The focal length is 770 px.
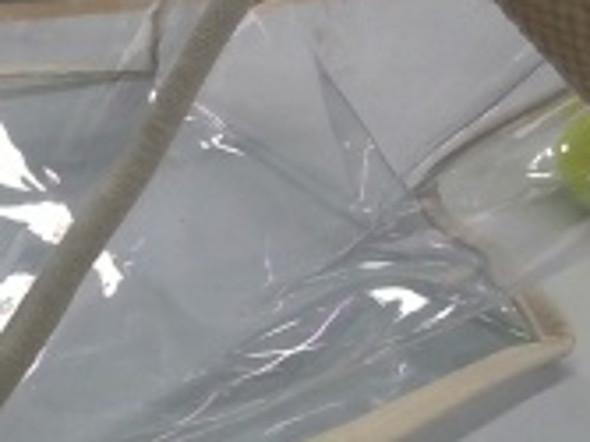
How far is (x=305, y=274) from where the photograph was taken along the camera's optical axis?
258 millimetres

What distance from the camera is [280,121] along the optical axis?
37.5 cm

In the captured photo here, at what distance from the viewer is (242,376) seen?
0.690ft

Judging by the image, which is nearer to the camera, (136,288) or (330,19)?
(136,288)

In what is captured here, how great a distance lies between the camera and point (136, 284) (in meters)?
0.235

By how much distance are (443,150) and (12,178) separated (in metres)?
0.205

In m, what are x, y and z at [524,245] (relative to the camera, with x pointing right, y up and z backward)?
(0.083, -0.009, -0.304)

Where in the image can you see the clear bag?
(160, 330)

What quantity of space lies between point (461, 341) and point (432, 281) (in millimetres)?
32

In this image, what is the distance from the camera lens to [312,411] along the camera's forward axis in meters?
0.202

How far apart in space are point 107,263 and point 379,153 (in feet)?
0.528

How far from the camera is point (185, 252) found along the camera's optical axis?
254 millimetres

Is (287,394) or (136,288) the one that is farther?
(136,288)

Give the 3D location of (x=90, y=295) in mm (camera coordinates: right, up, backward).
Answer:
(-62, -23, -226)

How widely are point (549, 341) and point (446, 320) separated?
0.029 metres

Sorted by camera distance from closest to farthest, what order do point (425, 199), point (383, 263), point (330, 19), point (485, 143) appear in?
point (383, 263)
point (425, 199)
point (485, 143)
point (330, 19)

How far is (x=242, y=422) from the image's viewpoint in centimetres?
19.5

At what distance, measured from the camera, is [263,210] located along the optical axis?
29.0 cm
